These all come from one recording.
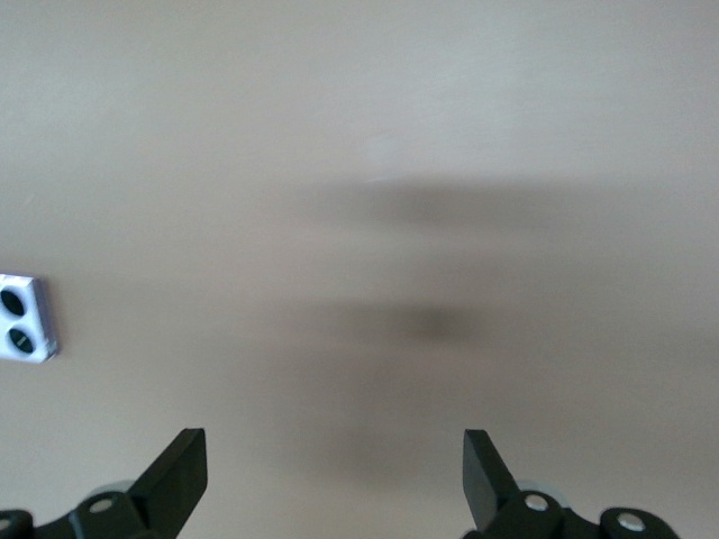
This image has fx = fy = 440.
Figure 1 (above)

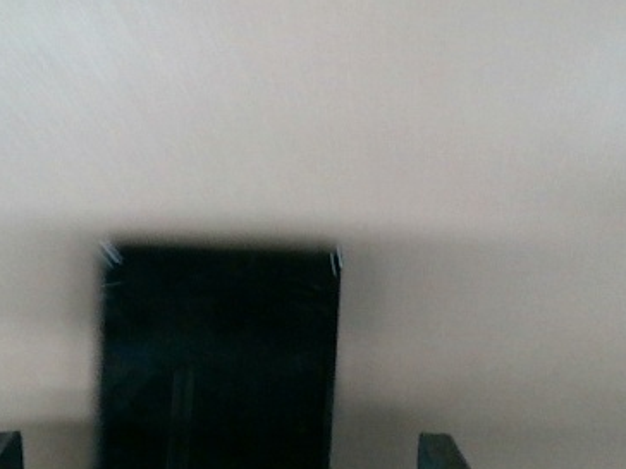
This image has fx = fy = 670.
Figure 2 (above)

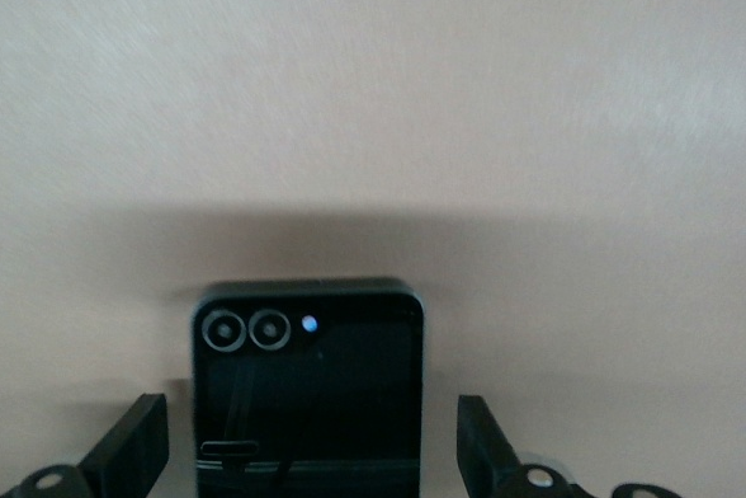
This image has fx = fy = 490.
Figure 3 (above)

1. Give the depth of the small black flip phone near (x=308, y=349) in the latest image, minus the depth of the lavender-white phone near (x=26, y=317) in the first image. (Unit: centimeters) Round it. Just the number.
-27
